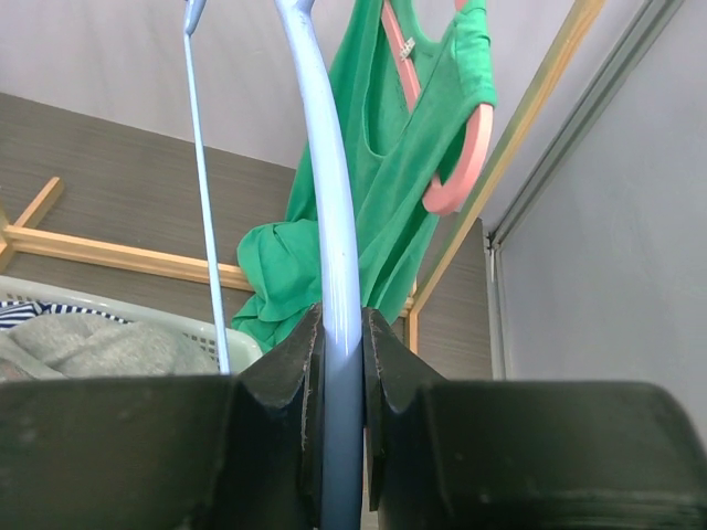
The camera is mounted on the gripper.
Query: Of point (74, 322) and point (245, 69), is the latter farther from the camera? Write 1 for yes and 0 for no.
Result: 1
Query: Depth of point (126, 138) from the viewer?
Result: 81.2 cm
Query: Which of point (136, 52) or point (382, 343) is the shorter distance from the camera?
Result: Point (382, 343)
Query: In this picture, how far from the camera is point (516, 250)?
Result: 81.7 cm
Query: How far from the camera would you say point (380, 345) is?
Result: 10.4 cm
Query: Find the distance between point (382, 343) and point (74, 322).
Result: 41.9 cm
